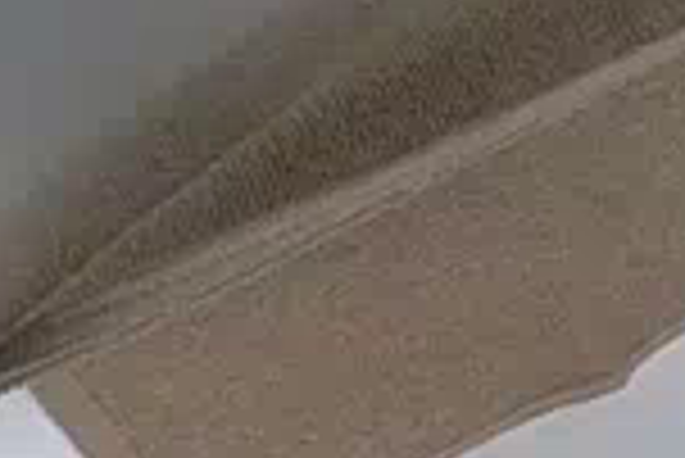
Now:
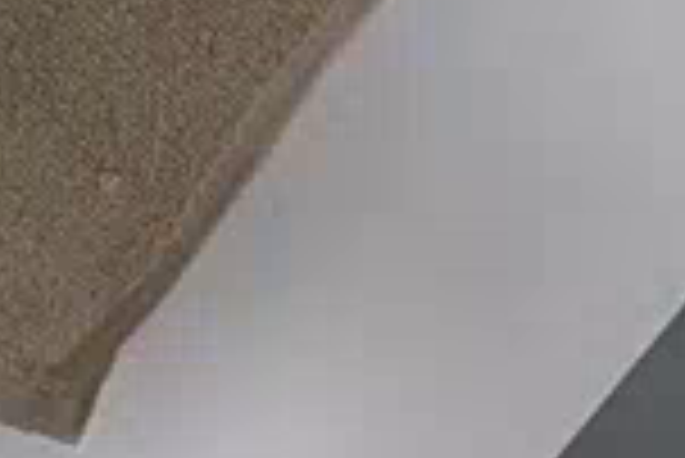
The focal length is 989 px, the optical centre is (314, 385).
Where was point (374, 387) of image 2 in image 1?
out of view
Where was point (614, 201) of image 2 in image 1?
out of view
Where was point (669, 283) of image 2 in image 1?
out of view
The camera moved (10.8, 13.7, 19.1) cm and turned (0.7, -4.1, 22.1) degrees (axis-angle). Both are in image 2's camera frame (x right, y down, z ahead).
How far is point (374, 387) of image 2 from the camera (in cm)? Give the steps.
In image 1: out of view, so can't triangulate
Depth by eye ~ 29.8 cm
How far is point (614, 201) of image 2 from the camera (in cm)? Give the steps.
In image 1: out of view, so can't triangulate
Depth by eye ~ 31.1 cm
